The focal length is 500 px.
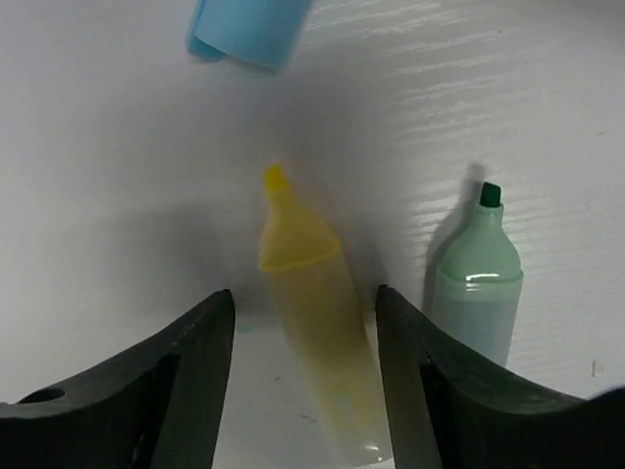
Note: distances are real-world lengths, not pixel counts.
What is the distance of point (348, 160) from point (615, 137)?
7.2 cm

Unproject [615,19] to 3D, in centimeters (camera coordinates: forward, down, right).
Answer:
(11.8, -5.2, 7.4)

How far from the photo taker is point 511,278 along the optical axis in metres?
0.141

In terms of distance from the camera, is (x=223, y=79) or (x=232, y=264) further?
(x=232, y=264)

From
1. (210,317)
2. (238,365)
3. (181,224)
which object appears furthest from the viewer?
(238,365)

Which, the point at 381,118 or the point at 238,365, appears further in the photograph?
the point at 238,365

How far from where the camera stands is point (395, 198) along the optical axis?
0.137 m

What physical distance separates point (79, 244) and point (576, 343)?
15.6 cm

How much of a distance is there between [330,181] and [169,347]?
2.44 inches

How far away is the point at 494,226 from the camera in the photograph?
0.436ft

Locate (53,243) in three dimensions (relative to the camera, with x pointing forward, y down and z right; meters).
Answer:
(0.144, 0.003, -0.075)

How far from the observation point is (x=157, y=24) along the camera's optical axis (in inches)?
4.71

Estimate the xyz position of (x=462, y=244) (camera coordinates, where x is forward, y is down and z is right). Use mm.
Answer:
(135, 3, 41)

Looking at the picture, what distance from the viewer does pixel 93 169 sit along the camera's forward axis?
134 millimetres

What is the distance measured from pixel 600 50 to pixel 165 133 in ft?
0.368

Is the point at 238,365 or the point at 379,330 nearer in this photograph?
the point at 379,330

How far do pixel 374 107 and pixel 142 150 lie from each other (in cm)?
6.2

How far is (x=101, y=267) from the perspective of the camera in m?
0.147

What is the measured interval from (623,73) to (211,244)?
0.387 feet

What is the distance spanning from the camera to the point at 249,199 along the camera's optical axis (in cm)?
13.8

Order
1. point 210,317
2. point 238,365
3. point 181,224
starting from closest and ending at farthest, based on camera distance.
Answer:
point 210,317, point 181,224, point 238,365

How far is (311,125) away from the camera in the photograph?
129 millimetres

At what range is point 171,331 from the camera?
11.0cm
